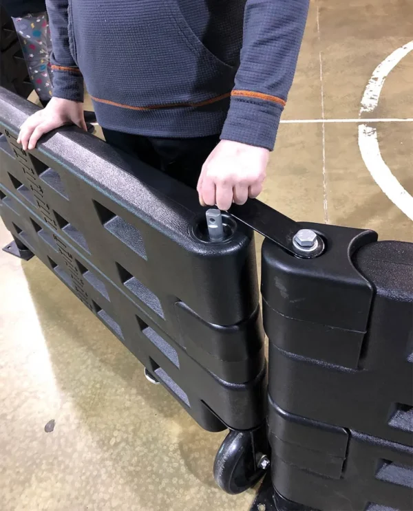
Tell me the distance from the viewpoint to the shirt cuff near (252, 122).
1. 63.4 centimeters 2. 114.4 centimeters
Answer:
2
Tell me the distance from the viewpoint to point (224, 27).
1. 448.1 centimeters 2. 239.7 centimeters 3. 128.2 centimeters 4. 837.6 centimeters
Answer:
3
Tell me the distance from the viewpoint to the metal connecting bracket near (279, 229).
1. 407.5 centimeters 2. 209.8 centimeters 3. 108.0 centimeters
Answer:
3
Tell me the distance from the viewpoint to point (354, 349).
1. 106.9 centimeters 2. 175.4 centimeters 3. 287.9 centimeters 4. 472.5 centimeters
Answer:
1
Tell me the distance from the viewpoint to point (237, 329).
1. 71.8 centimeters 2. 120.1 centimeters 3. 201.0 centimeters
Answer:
2
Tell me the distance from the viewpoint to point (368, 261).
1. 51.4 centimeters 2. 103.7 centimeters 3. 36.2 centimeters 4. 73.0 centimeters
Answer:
2
